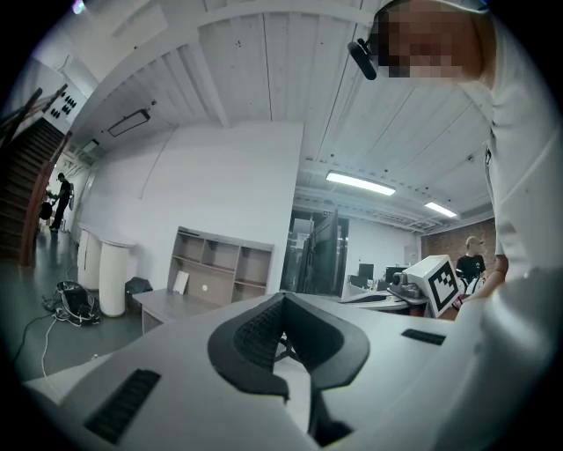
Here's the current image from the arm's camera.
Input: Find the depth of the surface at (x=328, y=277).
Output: ~100.5cm
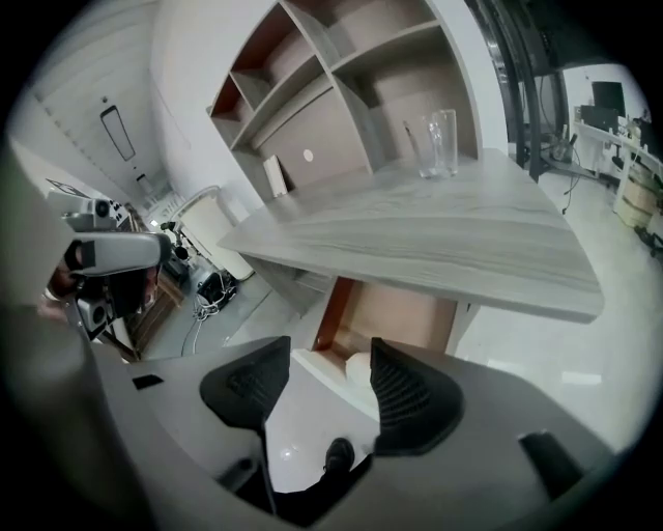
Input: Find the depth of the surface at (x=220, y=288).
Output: ~115.7cm
